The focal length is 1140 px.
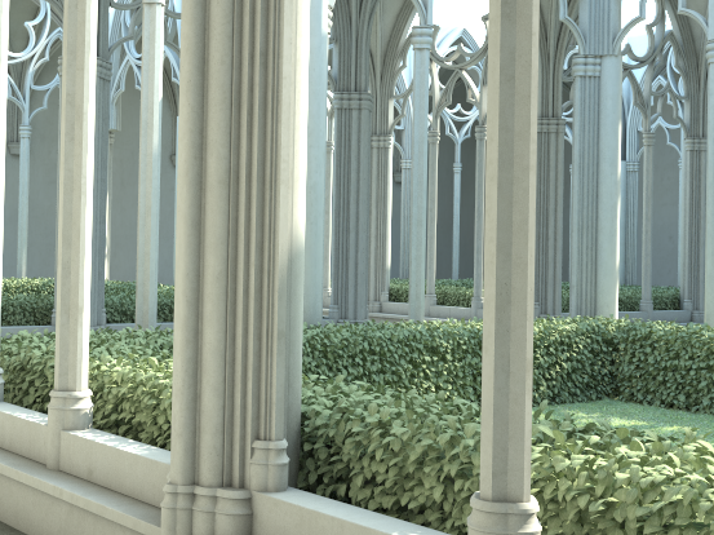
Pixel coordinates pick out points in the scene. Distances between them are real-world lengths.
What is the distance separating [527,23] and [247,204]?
1.64m

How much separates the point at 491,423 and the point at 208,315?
160 cm

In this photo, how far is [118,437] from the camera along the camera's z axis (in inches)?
247

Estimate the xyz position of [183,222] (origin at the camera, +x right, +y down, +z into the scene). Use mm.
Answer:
(-771, -198, 5059)

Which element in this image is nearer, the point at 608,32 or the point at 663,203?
the point at 608,32

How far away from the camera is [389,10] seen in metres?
23.4

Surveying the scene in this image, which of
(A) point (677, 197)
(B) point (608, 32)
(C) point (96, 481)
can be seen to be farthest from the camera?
(A) point (677, 197)

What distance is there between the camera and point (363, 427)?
17.7ft

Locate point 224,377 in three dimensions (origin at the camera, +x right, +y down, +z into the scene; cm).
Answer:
(-59, 49, 506)

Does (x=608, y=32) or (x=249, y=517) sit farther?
(x=608, y=32)

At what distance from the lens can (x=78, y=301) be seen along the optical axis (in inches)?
255

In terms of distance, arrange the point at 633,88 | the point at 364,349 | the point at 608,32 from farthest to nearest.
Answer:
the point at 633,88 > the point at 608,32 > the point at 364,349

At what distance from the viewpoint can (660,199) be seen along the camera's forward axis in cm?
3388

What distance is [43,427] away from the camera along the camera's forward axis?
662 centimetres

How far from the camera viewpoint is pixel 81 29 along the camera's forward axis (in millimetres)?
6455

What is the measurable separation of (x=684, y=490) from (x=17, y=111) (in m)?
25.4

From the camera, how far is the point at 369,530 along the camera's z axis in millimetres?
4423

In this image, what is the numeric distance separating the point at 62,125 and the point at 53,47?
72.1 ft

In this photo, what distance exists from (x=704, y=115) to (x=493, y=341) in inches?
825

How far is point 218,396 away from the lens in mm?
5057

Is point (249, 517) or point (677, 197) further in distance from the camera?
point (677, 197)

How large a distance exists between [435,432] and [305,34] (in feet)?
6.34

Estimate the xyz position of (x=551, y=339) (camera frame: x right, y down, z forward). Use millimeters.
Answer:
(2017, 740, 12084)
